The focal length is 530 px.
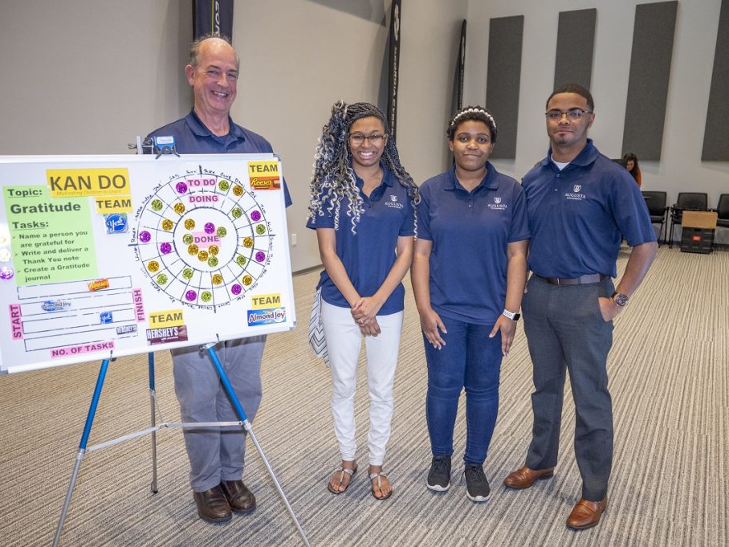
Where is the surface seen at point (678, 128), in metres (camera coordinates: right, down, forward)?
(4.99, -2.30, 8.38)

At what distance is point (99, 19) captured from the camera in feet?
12.7

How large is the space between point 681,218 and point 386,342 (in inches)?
314

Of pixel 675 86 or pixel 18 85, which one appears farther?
pixel 675 86

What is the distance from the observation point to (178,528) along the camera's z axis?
80.4 inches

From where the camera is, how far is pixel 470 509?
2.16 m

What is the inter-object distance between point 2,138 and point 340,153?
2.67 metres

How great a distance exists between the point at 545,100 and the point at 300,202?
17.2ft

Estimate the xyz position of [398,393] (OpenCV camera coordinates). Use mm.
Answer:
(209, 735, 3234)

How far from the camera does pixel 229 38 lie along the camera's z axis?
182 inches

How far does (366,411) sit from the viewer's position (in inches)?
119

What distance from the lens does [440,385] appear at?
2.16m

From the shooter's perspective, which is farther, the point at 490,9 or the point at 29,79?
the point at 490,9

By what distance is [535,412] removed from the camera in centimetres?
222

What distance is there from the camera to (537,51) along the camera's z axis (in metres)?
9.21

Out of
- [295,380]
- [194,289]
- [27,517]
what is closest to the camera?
[194,289]

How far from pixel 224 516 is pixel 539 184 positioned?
69.7 inches

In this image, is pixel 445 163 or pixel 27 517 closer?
pixel 27 517

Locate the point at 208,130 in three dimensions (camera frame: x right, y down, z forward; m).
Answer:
(-0.56, -0.52, 1.92)

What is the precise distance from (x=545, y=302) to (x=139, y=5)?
12.8 feet

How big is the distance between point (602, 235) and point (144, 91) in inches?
149

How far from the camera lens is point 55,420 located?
2850 mm

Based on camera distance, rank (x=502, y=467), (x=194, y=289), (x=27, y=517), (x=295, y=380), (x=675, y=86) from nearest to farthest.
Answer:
(x=194, y=289) → (x=27, y=517) → (x=502, y=467) → (x=295, y=380) → (x=675, y=86)
